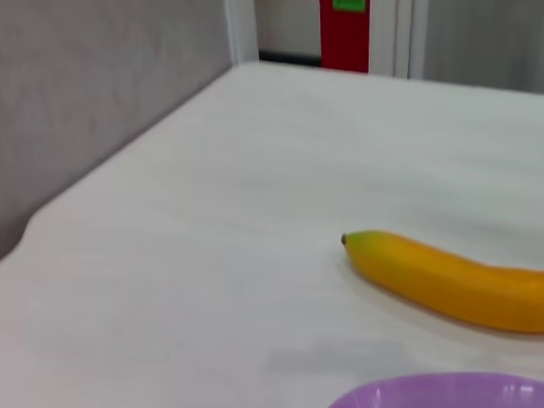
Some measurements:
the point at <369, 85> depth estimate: 72.0 cm
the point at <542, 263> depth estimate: 44.3 cm
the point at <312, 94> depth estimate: 71.1 cm
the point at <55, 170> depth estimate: 57.3 cm
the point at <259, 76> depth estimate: 76.8 cm
